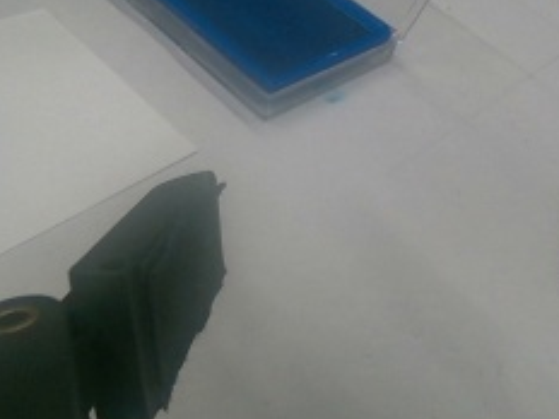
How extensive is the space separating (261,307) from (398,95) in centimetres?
13.1

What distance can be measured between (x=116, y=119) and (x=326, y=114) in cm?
8.4

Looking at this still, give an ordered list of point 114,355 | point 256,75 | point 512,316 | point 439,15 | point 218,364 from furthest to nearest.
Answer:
point 439,15
point 256,75
point 512,316
point 218,364
point 114,355

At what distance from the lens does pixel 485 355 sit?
0.165 meters

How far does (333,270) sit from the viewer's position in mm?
177

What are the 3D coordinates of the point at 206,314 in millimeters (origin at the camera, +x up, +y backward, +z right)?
(-18, -95, -12)

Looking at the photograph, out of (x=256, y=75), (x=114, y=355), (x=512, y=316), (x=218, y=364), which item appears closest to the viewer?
(x=114, y=355)

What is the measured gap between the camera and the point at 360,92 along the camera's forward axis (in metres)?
0.240

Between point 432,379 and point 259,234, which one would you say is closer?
point 432,379

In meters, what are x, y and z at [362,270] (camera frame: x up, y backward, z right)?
(-0.021, -0.178, 0.029)

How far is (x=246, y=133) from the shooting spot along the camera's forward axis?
8.32 inches

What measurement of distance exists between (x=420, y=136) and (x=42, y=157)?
148mm

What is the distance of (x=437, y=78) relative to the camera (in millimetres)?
258

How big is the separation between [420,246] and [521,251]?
4.3 cm

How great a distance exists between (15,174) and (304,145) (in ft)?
0.331

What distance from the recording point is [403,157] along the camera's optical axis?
217 mm

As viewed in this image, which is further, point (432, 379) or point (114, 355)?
point (432, 379)

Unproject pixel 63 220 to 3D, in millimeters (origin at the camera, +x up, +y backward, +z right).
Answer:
(-3, -175, -66)

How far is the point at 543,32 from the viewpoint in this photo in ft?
1.016

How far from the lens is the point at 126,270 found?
70 mm

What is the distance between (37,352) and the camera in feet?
0.208

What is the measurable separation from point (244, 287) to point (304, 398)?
3.9 centimetres

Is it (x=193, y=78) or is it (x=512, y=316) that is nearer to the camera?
(x=512, y=316)
